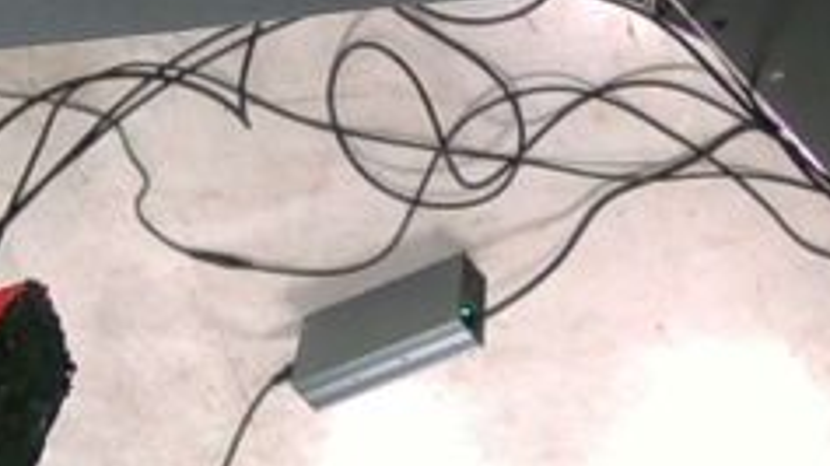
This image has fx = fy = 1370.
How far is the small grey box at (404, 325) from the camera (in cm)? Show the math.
Real size ≈ 23.1 cm
Edge pixels: (297, 367), (486, 293)
Size in pixels = sqrt((486 - 297)^2 + (367 - 293)^2) = 203 px
Depth = focal length * real size / size in pixels = 1370 * 23.1 / 203 = 155.9 cm
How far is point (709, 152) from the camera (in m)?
1.445
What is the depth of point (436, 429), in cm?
168.8
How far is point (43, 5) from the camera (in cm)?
23.6
